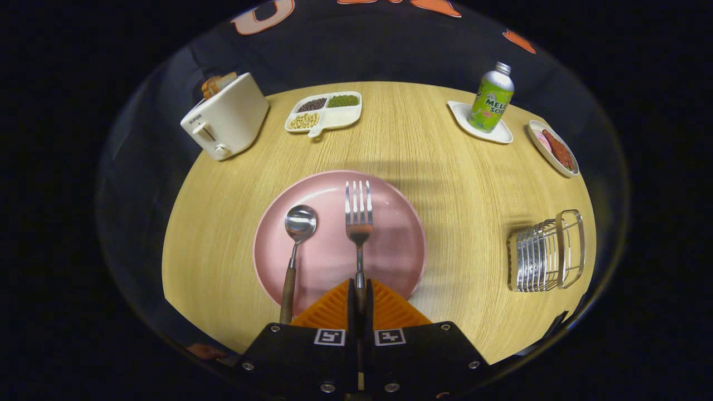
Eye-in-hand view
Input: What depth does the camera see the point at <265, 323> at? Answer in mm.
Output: 174
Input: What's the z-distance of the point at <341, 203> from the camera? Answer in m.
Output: 0.232
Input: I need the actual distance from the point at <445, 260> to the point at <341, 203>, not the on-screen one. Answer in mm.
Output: 155
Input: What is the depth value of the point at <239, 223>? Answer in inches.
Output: 9.7
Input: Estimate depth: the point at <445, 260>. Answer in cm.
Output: 19.9
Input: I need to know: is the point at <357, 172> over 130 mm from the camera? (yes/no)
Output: Yes.
